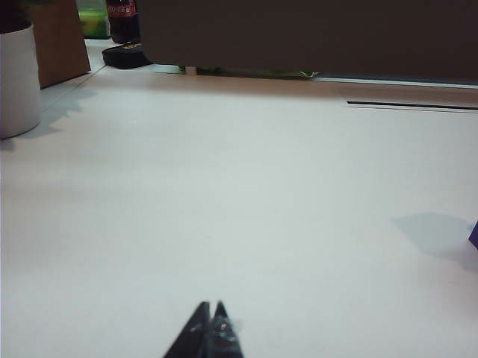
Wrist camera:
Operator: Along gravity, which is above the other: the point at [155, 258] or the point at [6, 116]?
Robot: It's the point at [6, 116].
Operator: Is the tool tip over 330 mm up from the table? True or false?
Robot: false
